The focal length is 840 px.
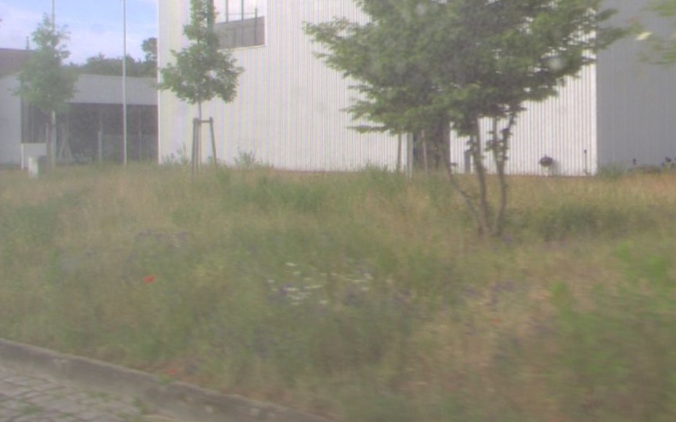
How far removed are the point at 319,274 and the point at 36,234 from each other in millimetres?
5286

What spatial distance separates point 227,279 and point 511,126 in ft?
12.8

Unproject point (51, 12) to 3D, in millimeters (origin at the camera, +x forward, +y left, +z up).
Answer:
(33089, 10409, 7167)

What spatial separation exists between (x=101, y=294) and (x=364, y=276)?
7.48ft

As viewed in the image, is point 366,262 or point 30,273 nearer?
point 366,262

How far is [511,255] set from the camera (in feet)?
24.5

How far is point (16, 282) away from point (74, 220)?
5.84 metres

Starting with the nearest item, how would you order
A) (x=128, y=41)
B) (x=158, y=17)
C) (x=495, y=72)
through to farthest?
(x=495, y=72) → (x=128, y=41) → (x=158, y=17)

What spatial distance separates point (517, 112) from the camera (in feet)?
29.4

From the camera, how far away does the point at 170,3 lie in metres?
43.8

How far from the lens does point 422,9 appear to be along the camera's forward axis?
330 inches

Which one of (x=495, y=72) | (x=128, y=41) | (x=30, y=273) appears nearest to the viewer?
(x=30, y=273)

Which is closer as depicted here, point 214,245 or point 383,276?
point 383,276

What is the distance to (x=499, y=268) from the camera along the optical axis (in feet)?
22.7

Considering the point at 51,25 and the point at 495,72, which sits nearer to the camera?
the point at 495,72

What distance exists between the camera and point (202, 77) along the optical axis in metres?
26.0

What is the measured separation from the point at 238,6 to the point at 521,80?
113 feet

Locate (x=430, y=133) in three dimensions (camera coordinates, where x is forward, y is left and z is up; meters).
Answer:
(9.76, -1.09, 0.87)

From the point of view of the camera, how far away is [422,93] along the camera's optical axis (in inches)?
342

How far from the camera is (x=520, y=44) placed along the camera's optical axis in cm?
841

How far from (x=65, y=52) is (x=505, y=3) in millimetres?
26859

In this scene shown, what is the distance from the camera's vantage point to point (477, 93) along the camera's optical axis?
310 inches

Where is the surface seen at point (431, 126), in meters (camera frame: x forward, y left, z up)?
(8.33, -0.95, 0.81)
